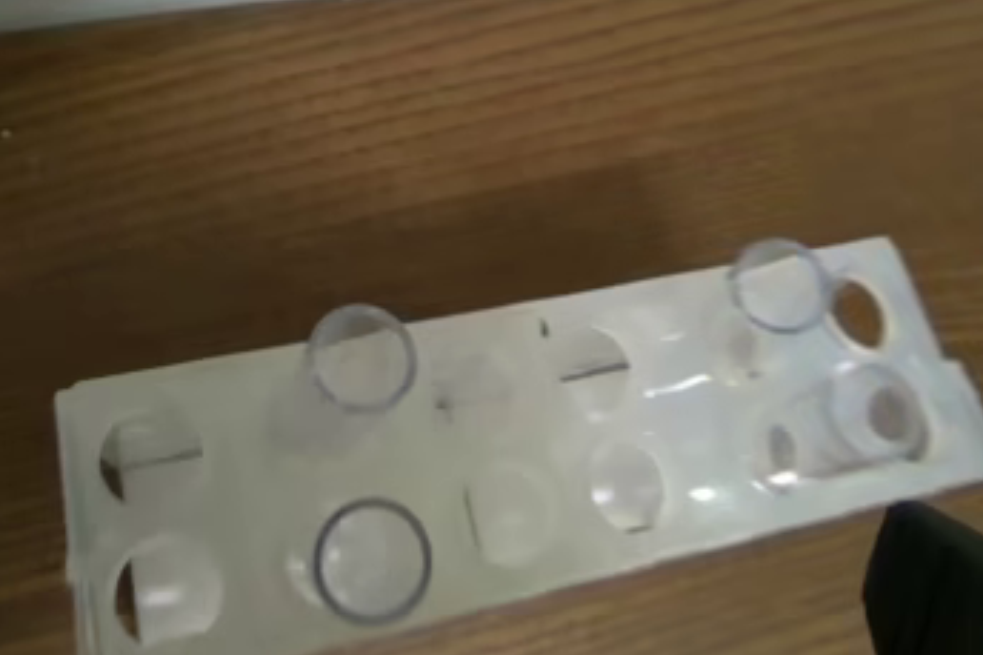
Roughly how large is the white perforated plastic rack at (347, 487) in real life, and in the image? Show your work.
Physical span ~ 17.7 cm
Opposite edges: (69, 547), (927, 325)
Apparent span = sqrt((927 - 69)**2 + (547 - 325)**2) = 886 px
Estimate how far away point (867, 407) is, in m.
0.19
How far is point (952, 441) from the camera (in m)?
0.19
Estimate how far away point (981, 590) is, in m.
0.08
